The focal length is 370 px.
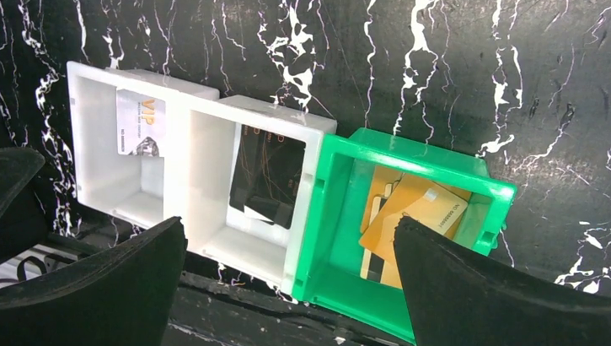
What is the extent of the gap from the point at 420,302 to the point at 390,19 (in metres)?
0.229

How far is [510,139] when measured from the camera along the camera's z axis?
0.910ft

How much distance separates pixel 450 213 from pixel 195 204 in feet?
0.726

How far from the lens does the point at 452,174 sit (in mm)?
221

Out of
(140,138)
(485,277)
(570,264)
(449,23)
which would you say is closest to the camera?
(485,277)

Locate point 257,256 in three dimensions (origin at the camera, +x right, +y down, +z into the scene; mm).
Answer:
(-49, 84, 365)

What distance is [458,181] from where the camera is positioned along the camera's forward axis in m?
0.221

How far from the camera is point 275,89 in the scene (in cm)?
33.3

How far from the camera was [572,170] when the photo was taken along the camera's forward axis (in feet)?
0.881

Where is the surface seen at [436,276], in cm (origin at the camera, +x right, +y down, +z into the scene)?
(3.8, 3.0, 10.7)

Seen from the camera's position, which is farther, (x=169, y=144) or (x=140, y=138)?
(x=140, y=138)

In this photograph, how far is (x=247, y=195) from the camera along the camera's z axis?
36.5cm

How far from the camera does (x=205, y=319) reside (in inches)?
18.63

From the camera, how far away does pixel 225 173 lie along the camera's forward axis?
0.365 metres

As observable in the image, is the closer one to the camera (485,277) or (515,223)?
(485,277)

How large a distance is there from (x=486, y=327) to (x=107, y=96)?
0.372 meters

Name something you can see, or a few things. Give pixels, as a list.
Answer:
- green bin (327, 224)

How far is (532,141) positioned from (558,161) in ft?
0.076
